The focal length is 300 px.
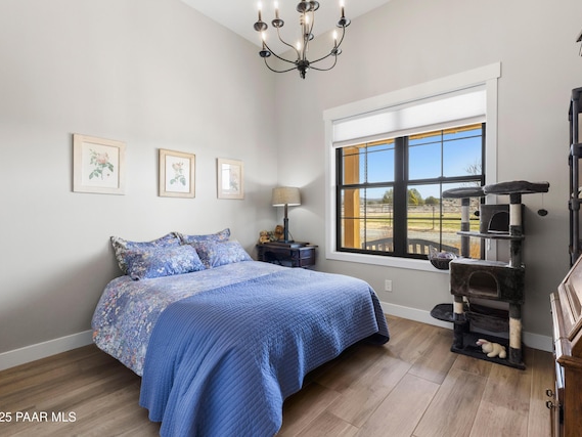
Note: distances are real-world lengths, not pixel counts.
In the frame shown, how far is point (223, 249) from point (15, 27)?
241 centimetres

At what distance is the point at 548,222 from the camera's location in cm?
228

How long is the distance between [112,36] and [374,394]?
3673 mm

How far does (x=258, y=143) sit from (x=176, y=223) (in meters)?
1.59

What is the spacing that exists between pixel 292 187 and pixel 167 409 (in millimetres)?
2812

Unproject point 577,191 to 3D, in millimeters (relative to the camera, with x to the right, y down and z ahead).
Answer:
(1790, -166, 1779)

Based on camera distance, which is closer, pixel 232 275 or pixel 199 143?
pixel 232 275

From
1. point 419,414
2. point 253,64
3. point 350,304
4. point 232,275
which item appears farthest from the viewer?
point 253,64

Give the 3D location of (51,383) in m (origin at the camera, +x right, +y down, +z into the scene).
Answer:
(-1.63, 1.12, 2.08)

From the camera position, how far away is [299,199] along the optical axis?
3940 millimetres

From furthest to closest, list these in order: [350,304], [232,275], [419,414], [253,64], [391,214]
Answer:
[253,64], [391,214], [232,275], [350,304], [419,414]

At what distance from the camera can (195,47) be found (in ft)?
11.3

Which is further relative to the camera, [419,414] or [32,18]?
[32,18]

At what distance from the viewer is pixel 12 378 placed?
2158 mm

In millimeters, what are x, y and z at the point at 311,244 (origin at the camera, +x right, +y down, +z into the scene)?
(278, 340, 3930)

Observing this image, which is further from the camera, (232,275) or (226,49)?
(226,49)

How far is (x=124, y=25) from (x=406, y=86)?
283 cm

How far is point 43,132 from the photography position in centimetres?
245

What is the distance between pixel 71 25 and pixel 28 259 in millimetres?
1973

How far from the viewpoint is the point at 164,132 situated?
3.18 m

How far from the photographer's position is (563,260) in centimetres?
222

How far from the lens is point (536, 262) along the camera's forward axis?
2.35 meters

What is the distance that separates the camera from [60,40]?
2523mm
